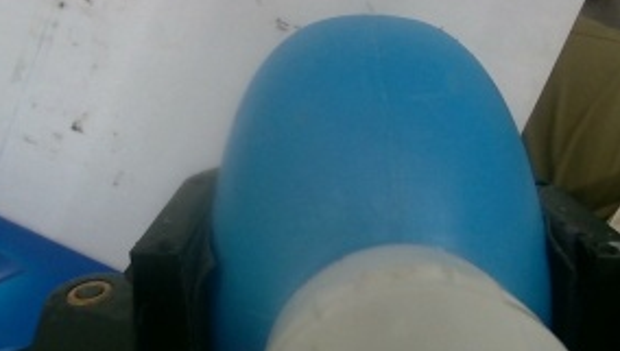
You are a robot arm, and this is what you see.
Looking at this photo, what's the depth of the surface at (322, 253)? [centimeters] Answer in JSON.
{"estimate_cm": 7.4}
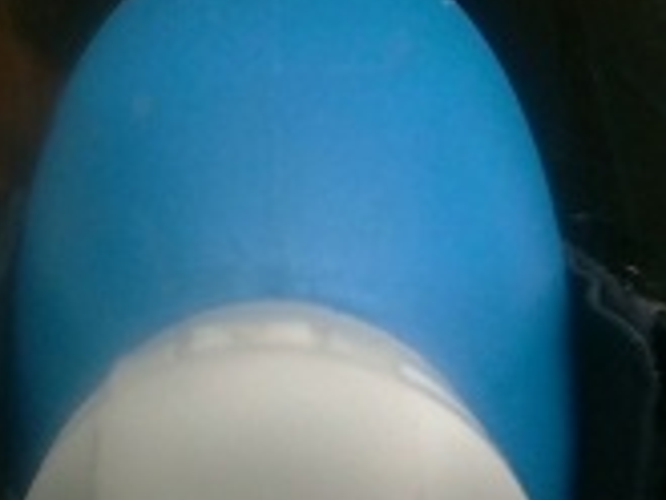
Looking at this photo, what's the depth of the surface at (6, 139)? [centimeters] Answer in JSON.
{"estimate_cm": 14.5}
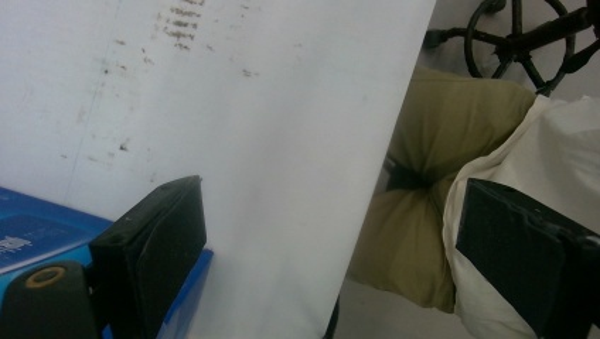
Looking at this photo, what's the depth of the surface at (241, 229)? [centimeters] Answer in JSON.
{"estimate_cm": 32.0}
